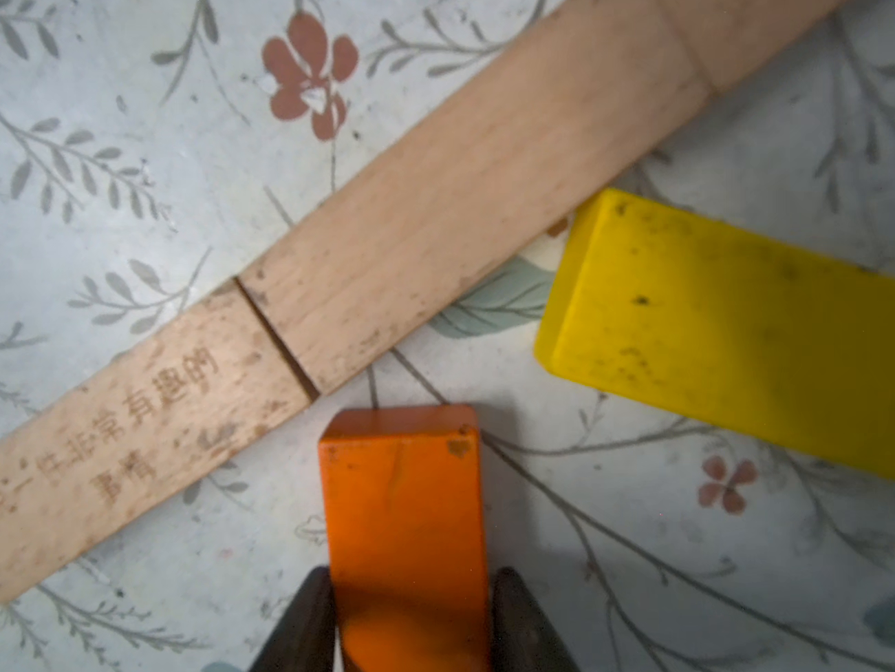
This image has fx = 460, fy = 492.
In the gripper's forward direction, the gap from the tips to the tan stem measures 1 centimetre.
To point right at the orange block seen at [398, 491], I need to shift 0 centimetres left and 3 centimetres up.
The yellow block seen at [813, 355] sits 8 centimetres from the gripper's fingertips.
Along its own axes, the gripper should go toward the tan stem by 0 centimetres right and 7 centimetres up.
